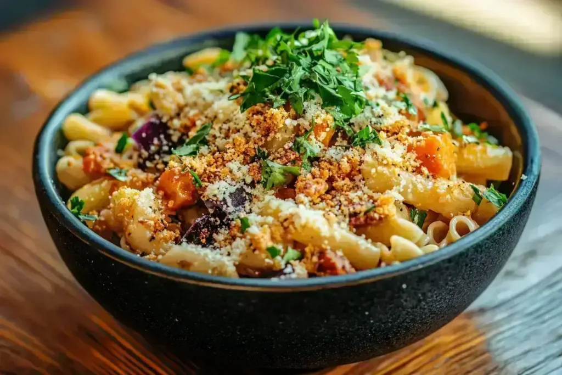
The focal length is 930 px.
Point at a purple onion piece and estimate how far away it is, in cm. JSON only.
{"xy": [215, 217], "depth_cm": 30.0}
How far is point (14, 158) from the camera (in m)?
0.416
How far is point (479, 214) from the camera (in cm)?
31.3
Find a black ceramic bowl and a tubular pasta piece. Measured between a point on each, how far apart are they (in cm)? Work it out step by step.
Black ceramic bowl: pixel (312, 300), depth ≈ 26.2 cm
Tubular pasta piece: pixel (421, 189), depth ≈ 30.2 cm
Offset in the image plane ≈ 4.8 cm
Depth offset = 30.2 - 26.2 = 4.0 cm
Straight-line distance = sqrt(offset in the image plane^2 + depth offset^2) = sqrt(4.8^2 + 4.0^2) = 6.2 cm
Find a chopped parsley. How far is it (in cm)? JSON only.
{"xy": [303, 72], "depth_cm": 31.6}
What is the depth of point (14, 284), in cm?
35.2
